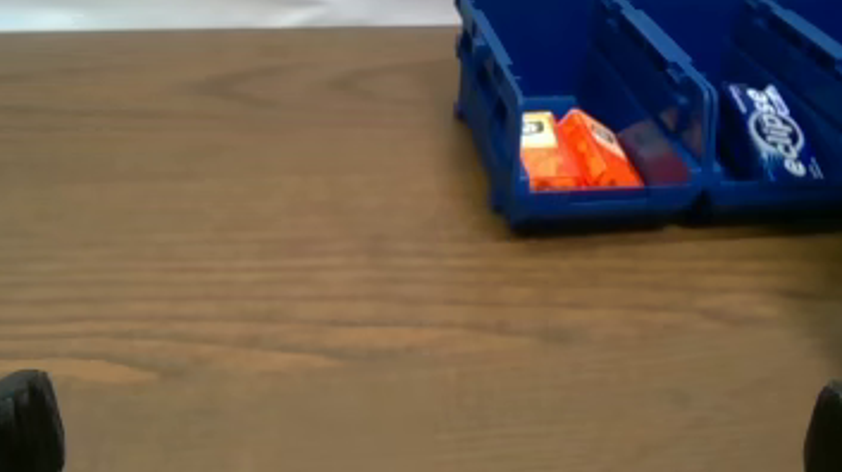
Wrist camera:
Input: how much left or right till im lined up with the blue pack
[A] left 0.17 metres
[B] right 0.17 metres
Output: B
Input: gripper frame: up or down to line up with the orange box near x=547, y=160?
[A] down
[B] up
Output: A
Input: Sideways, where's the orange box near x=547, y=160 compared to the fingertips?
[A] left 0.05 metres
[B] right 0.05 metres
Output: B
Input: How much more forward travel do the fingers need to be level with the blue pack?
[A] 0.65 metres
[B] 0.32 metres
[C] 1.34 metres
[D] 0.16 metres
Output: B
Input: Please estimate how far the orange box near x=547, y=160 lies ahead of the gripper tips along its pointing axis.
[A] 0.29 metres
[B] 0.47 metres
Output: A
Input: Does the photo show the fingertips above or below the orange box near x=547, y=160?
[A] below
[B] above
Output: A
